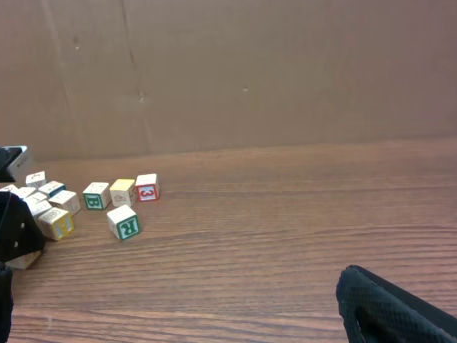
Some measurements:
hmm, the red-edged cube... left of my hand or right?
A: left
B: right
A
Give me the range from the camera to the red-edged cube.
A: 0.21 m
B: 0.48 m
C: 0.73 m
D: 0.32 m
B
